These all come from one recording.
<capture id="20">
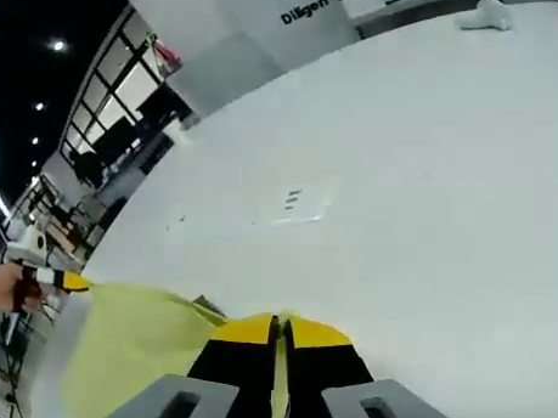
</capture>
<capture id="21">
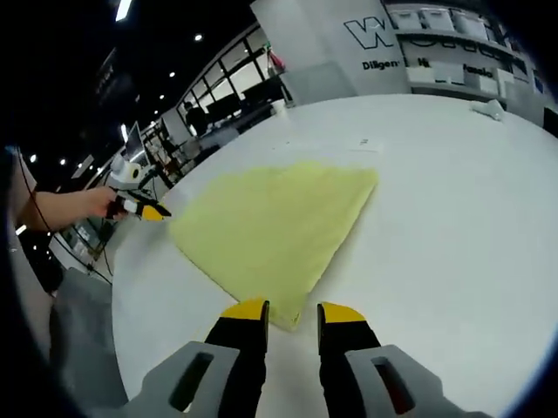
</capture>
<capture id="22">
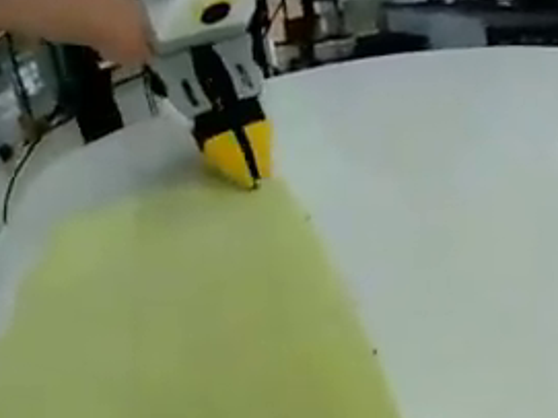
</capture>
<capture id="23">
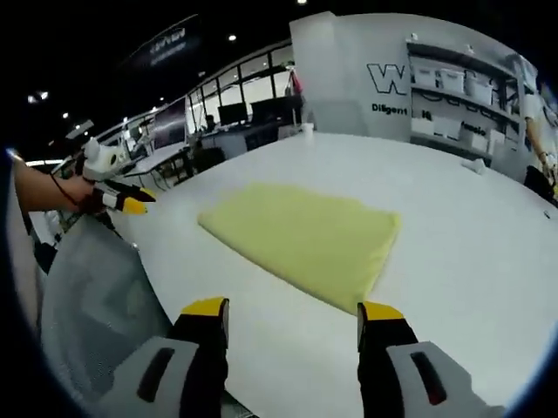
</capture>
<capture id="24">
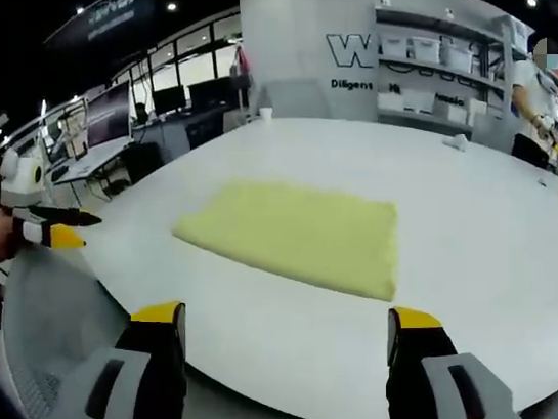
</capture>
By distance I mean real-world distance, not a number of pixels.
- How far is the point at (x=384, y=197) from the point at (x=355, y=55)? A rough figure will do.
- Roughly 100 in
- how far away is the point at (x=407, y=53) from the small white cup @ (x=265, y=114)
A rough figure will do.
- Roughly 66 in
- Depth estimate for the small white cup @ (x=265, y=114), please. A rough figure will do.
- Roughly 42 in
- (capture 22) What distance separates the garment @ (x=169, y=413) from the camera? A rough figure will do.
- Roughly 6 in
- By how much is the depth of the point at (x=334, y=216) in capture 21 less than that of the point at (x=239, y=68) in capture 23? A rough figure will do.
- 123 in
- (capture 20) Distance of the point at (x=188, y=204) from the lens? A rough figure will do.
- Roughly 16 in
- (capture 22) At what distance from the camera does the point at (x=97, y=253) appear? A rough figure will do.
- Roughly 12 in
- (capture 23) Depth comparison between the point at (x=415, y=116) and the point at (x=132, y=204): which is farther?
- The point at (x=415, y=116)
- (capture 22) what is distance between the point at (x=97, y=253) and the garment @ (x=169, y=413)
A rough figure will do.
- Roughly 7 in
